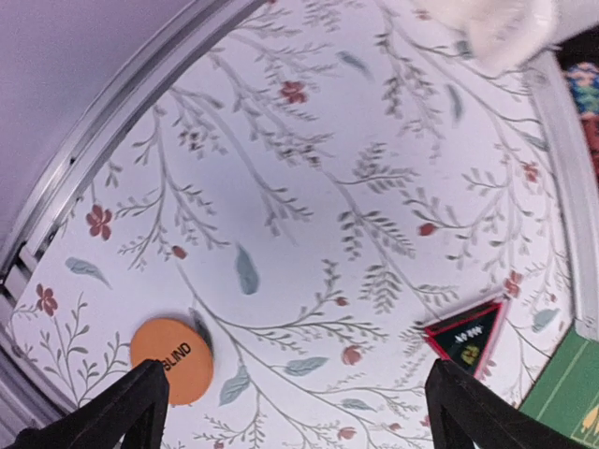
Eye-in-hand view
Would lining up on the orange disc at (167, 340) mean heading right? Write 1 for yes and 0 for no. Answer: 0
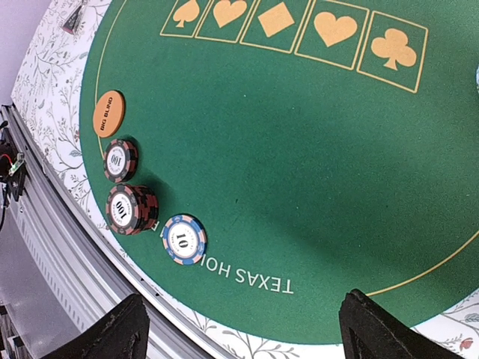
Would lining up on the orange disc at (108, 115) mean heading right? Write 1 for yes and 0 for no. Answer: 0
